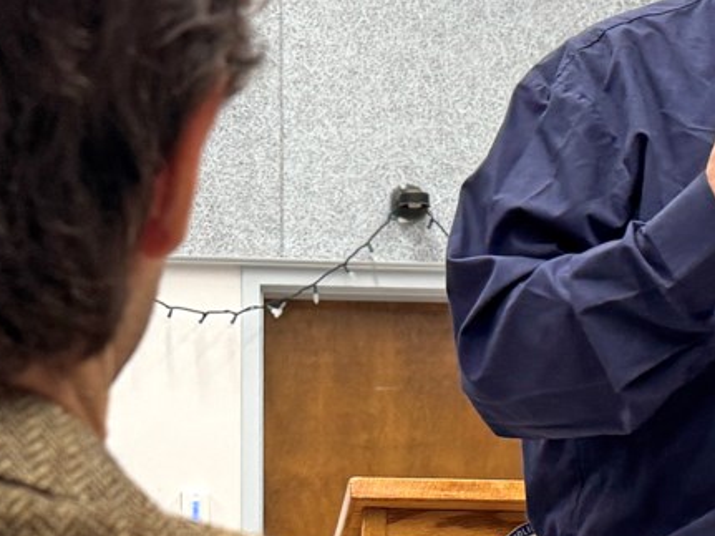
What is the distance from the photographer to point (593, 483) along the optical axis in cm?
175

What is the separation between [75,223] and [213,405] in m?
4.21

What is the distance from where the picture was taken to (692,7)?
75.9 inches

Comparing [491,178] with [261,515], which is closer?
[491,178]

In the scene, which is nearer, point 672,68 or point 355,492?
point 672,68

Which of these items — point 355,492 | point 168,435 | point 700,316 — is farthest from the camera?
point 168,435

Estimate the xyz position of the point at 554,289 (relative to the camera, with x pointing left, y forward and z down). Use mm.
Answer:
(-174, 1645, 19)

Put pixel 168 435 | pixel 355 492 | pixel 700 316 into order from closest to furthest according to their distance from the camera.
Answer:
1. pixel 700 316
2. pixel 355 492
3. pixel 168 435

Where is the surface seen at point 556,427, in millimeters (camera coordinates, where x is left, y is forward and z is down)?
(-178, 1673, 143)

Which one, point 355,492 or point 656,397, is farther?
point 355,492

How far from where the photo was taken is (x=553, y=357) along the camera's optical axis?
1.64 m

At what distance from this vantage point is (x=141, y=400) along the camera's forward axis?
4.79 m

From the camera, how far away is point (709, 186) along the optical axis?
1554 mm

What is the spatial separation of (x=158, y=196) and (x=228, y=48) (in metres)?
0.06

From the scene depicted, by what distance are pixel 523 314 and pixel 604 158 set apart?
0.69 feet

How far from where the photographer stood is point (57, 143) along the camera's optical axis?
0.62 metres

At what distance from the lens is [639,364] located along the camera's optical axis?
5.28 ft

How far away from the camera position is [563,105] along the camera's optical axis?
1.82 metres

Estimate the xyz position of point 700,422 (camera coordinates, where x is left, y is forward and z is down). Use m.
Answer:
(-0.31, 1.69, 0.14)

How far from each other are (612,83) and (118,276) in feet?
4.04

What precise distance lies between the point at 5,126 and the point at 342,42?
4415mm

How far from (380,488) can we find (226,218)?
214cm

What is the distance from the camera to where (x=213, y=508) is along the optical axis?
4.79 metres
